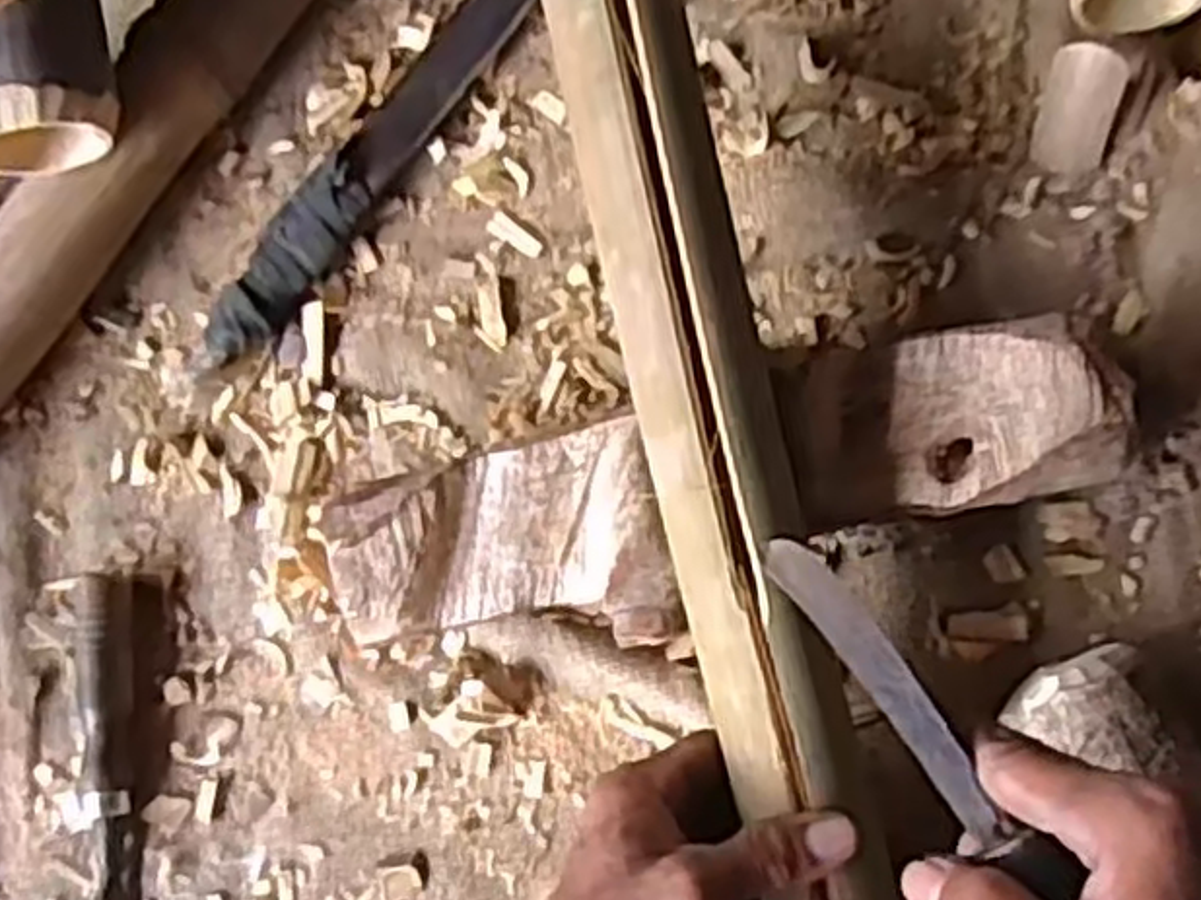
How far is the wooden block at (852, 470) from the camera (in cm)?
52.5
